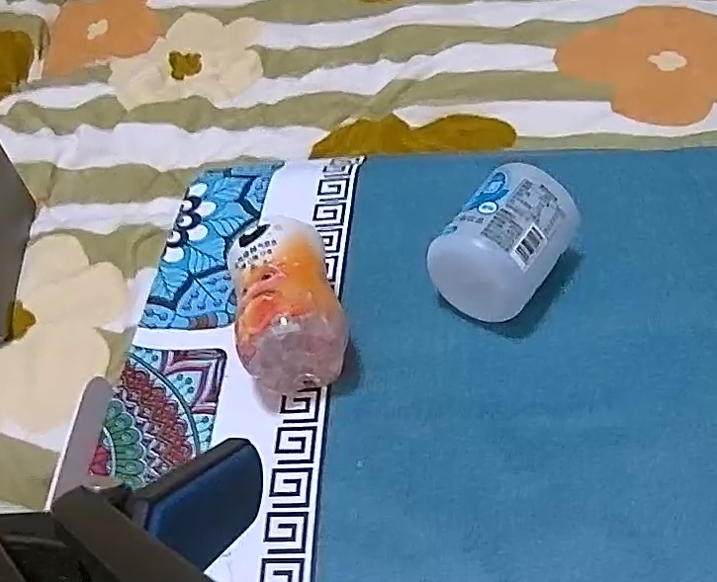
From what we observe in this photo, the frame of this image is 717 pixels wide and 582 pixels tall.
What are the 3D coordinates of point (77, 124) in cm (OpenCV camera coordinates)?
(-41.0, -23.2, 98.8)

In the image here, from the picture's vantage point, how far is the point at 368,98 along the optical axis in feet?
3.020

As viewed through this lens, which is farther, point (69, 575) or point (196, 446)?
point (196, 446)

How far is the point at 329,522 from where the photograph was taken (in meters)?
0.347

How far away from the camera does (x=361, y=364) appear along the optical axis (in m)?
0.408

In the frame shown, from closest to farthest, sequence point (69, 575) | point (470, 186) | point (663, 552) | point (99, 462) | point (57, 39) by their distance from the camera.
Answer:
point (69, 575), point (663, 552), point (99, 462), point (470, 186), point (57, 39)

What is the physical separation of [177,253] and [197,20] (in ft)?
2.557

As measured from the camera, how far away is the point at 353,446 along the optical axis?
37.4cm

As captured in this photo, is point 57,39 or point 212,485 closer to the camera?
point 212,485

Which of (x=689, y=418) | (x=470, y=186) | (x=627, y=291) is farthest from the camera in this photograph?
(x=470, y=186)

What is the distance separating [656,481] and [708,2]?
0.890 m

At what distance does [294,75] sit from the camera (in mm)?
997

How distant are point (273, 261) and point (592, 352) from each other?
17.9 centimetres

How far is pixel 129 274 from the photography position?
768 millimetres

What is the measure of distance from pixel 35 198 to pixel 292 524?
0.756m

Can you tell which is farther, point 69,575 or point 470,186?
point 470,186

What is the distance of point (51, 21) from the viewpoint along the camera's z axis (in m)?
1.257

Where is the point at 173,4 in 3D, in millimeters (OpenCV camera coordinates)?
(-332, -482, 1173)

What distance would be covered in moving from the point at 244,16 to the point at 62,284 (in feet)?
1.842

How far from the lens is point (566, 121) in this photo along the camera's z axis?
32.20 inches

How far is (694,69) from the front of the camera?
844 millimetres

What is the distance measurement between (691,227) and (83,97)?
2.996 ft

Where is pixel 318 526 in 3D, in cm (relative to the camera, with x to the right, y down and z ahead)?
(-2.2, 11.4, 34.8)
